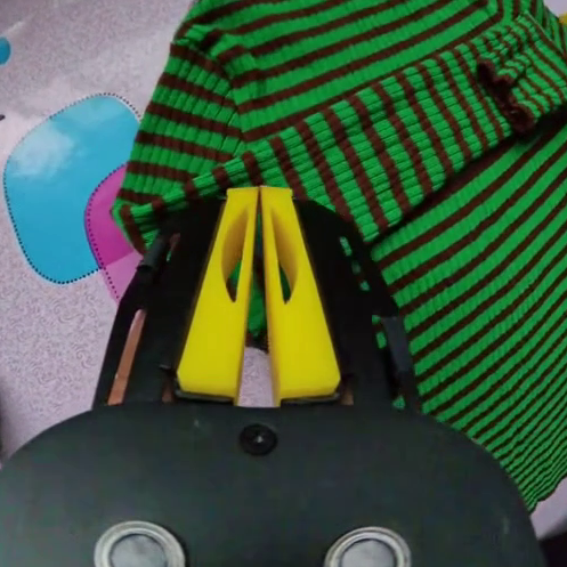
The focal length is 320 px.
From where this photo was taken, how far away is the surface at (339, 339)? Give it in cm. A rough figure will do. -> Roughly 8 centimeters.
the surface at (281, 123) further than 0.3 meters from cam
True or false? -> False.
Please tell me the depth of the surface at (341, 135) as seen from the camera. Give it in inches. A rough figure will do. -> Approximately 7 inches.
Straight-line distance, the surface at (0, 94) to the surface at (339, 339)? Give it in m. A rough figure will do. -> It's about 0.31 meters.
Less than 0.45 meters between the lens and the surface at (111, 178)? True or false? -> True.
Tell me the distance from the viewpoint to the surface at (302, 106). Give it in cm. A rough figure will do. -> It's about 19 centimeters away.
